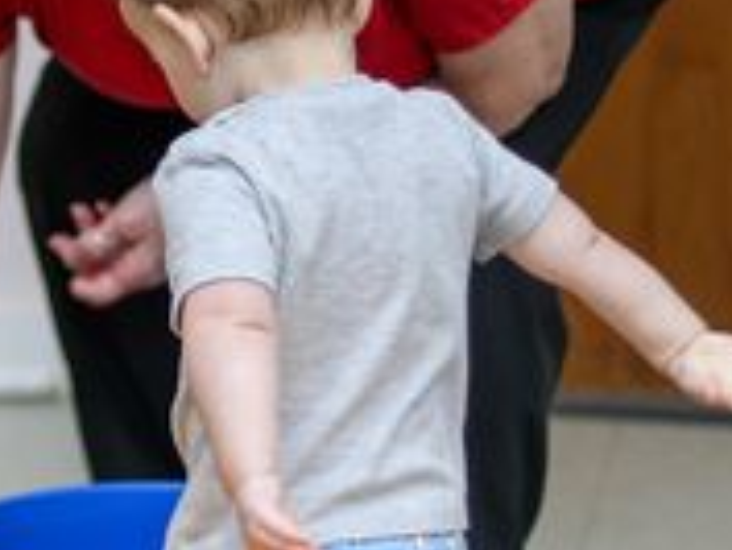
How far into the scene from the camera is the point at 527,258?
1663 millimetres

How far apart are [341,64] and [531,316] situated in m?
0.69

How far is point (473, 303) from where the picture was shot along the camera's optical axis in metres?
2.16

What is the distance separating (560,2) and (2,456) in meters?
1.45

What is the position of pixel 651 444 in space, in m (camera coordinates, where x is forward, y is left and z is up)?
(3.31, -0.34, -0.21)

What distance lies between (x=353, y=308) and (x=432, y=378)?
7 cm

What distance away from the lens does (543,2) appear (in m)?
1.96

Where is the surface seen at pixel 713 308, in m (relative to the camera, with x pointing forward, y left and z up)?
(3.39, -0.43, -0.04)

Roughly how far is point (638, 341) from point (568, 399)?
181cm

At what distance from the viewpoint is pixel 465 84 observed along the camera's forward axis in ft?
6.56

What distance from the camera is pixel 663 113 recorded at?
11.0 ft

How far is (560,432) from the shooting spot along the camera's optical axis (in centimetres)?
335

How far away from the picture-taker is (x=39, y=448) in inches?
129

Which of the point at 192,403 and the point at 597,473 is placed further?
the point at 597,473

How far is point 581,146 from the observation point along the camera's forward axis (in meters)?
3.38

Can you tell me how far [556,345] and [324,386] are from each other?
802mm

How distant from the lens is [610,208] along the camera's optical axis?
3.38m

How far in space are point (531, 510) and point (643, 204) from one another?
110 cm

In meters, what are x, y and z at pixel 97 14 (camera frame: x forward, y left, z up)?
(2.03, 0.20, 0.20)
